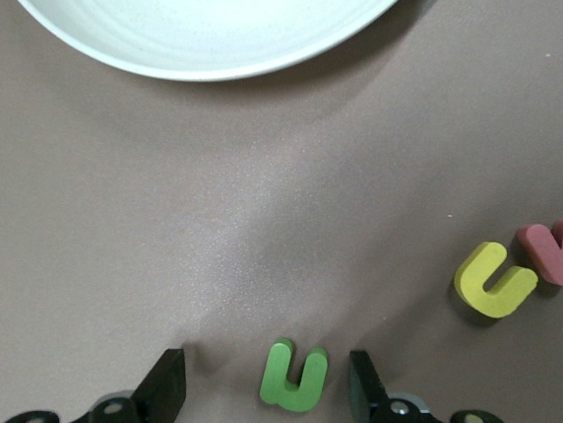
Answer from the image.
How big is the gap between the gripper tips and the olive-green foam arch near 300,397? 2.5 cm
